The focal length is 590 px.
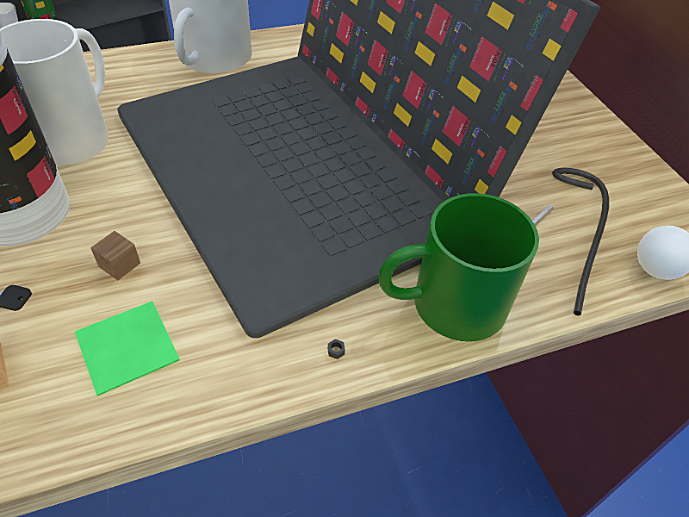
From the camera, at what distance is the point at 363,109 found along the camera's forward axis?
2.095 ft

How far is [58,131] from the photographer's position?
22.11 inches

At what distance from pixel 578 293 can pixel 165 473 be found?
1.025 metres

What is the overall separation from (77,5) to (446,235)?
1885 millimetres

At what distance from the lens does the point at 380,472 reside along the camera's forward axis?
1.264m

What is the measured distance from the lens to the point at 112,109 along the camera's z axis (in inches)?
25.82

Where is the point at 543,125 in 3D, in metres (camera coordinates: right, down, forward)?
(0.228, -0.153, 0.675)

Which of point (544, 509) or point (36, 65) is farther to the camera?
point (544, 509)

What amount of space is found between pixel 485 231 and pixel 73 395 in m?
0.342

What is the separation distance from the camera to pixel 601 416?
1.037 m

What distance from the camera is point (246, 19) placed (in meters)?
0.697

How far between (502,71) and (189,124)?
328 mm

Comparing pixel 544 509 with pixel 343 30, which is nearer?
pixel 343 30

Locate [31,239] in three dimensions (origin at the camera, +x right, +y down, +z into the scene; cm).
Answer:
(-27.8, -1.6, 52.2)

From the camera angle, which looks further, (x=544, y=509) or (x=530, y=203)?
(x=544, y=509)

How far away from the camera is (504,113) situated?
48.6cm

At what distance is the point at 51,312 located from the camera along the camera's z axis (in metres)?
0.476

